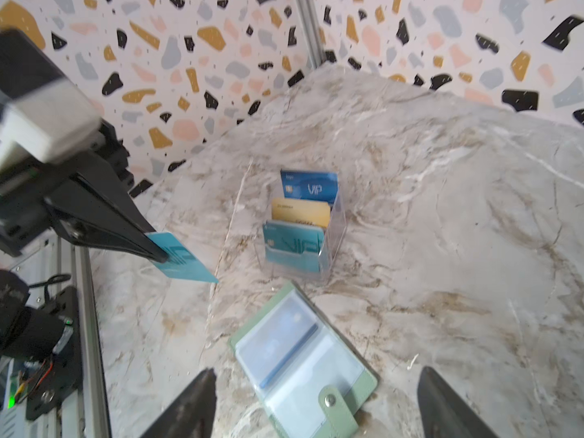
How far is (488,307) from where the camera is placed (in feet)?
0.877

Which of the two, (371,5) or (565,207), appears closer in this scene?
(565,207)

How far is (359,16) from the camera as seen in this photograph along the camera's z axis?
1.975 feet

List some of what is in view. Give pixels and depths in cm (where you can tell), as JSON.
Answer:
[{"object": "clear stand", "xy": [303, 234]}, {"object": "teal card", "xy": [181, 262], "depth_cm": 22.7}]

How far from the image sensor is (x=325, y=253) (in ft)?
1.123

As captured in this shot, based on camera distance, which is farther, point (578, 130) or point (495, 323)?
point (578, 130)

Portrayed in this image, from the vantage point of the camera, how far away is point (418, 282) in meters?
0.309

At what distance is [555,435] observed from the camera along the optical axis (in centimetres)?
19.7

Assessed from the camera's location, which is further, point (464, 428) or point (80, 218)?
point (80, 218)

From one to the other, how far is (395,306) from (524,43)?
0.411m

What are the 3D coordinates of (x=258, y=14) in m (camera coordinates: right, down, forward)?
(-0.077, -0.456, 0.677)

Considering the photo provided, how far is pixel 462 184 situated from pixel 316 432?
1.119ft

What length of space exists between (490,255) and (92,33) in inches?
29.71

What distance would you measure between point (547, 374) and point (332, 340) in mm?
196

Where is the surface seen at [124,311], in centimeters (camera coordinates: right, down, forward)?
(-25.7, 13.5, 45.1)

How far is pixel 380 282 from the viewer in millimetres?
326

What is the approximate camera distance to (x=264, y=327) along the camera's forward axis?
1.098 ft

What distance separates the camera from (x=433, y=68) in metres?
0.523
